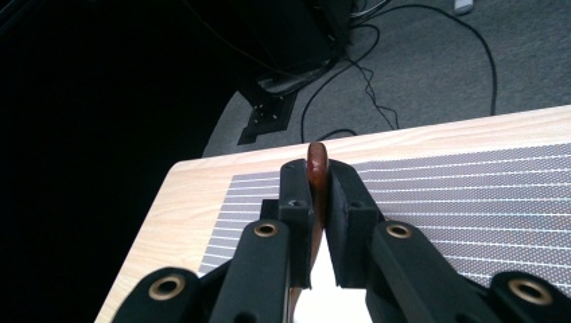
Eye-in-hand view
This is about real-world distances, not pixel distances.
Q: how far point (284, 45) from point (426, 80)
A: 0.72 metres.
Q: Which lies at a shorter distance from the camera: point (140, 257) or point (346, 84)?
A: Point (140, 257).
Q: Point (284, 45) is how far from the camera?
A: 1.53 metres.
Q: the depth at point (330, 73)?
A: 1.55 metres.
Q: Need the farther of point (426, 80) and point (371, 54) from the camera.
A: Point (371, 54).
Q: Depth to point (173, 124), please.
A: 1.27 metres.
